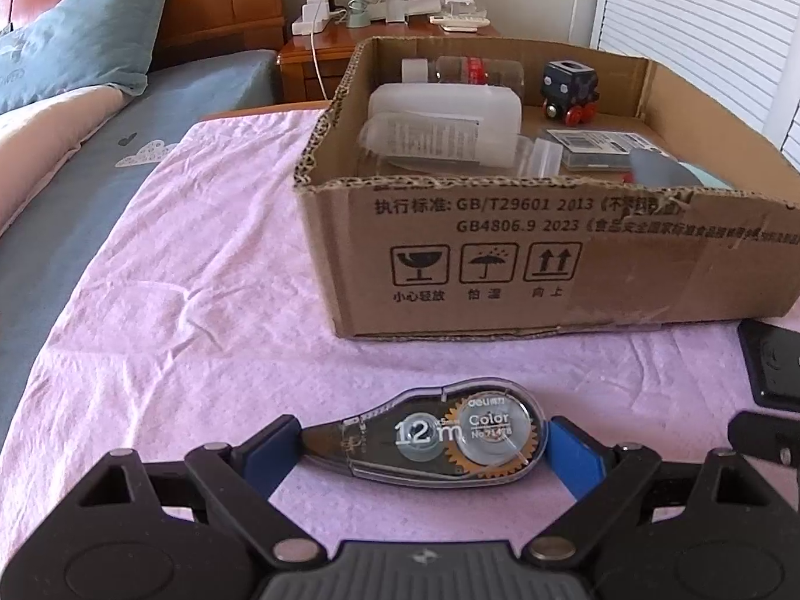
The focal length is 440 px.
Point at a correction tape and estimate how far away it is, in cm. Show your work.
Location: (479, 431)
Opposite edges: (313, 459), (544, 422)
Apparent span = sqrt((544 - 313)**2 + (459 - 422)**2) = 234 px
Real span ~ 7.8 cm
Depth = focal length * real span / apparent span = 440 * 7.8 / 234 = 14.7 cm
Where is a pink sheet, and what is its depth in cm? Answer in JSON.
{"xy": [190, 333], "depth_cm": 18.1}
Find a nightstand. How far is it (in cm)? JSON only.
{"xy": [336, 41], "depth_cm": 73.4}
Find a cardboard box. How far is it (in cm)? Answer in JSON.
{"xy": [414, 257], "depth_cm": 14.5}
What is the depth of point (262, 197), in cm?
25.3
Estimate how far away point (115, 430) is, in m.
0.148
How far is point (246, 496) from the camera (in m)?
0.073
